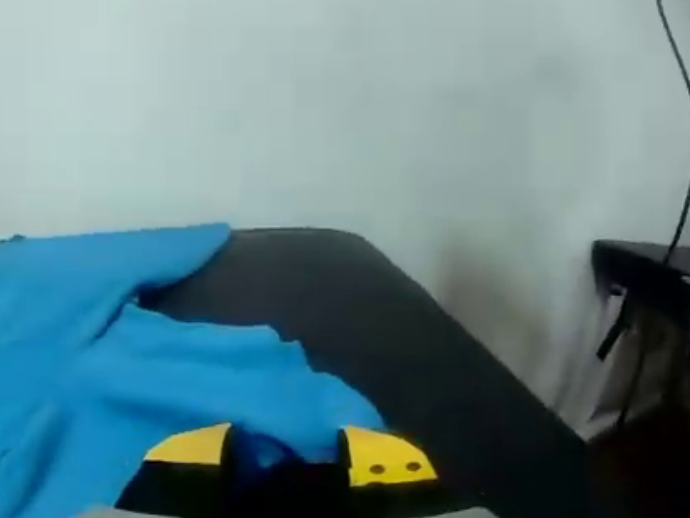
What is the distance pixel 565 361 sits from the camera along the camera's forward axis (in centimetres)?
90.0

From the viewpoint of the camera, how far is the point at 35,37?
452 mm

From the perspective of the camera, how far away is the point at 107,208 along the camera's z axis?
59.7 cm

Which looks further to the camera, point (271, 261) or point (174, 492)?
point (271, 261)

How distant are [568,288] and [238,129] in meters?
0.90

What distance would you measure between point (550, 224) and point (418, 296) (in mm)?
635

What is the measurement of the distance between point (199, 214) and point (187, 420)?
0.58m

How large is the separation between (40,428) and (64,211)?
27.75 inches

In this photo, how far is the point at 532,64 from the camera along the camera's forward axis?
65.0 centimetres

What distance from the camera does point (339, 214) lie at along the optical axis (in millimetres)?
679

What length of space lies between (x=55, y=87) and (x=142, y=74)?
0.23 m

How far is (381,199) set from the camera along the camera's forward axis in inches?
26.93

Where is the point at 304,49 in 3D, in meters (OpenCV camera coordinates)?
(-0.063, -0.400, 0.586)

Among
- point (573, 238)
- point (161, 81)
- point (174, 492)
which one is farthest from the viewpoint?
point (573, 238)

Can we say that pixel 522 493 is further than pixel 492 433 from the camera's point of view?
No

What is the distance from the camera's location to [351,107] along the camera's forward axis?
62.9cm

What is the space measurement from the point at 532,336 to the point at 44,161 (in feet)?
4.16

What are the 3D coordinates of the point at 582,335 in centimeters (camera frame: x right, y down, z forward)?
(73.5, 22.0, 88.3)

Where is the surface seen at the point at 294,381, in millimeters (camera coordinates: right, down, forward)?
(-21, 55, 151)

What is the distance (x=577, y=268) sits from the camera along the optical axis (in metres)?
0.81

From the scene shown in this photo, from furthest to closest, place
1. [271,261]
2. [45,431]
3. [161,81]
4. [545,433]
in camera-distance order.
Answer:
[161,81] → [271,261] → [545,433] → [45,431]

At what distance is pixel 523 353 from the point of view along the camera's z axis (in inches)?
33.64
